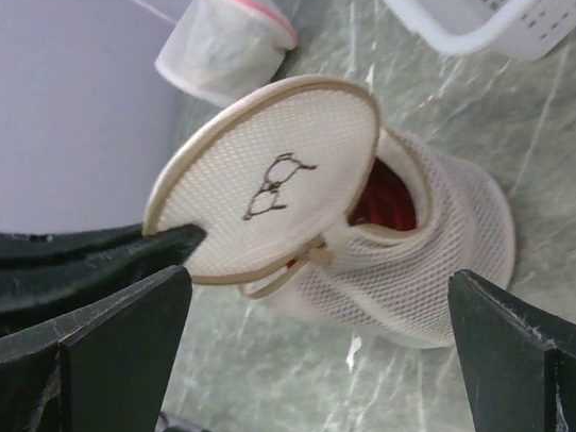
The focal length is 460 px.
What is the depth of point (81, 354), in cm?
8.7
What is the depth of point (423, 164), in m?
0.32
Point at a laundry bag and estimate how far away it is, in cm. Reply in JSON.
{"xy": [345, 215], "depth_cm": 32.5}
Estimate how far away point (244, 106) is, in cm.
22.7
